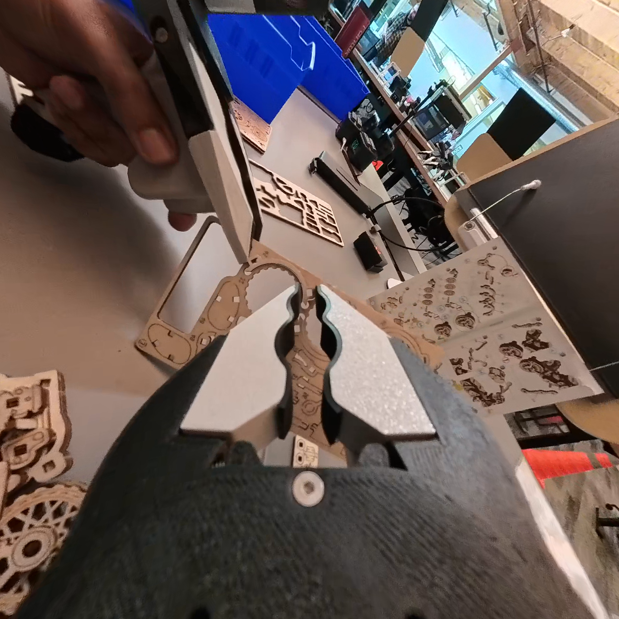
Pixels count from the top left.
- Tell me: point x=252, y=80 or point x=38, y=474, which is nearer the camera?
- Point x=38, y=474
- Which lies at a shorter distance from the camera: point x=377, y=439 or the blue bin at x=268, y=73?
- Point x=377, y=439
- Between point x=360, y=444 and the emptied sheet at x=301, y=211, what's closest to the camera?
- Point x=360, y=444
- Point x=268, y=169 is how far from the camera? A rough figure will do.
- 36cm
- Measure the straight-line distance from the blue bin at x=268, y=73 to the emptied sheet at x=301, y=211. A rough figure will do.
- 20cm
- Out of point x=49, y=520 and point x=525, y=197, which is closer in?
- Point x=49, y=520
